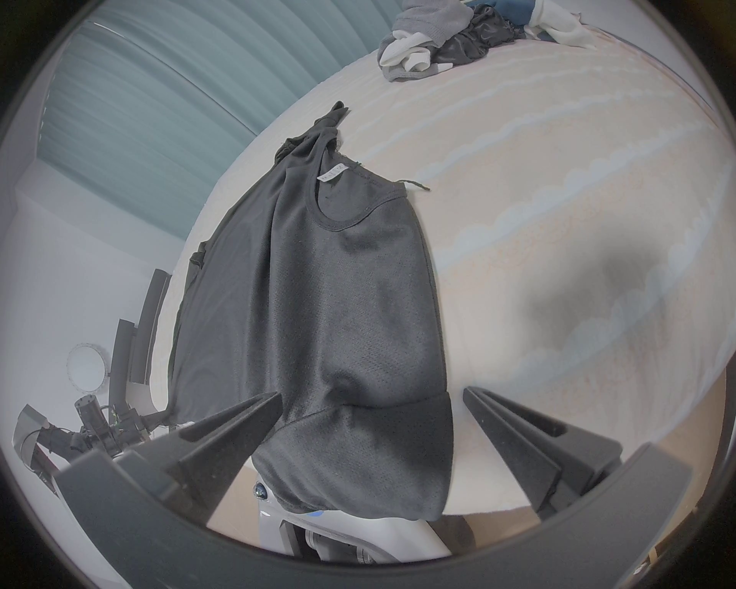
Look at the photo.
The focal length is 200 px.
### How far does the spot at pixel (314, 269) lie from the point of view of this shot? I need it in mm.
I'd estimate 155 mm.

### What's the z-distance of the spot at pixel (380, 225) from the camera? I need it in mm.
Close to 134 mm.

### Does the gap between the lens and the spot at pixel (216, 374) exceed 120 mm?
yes

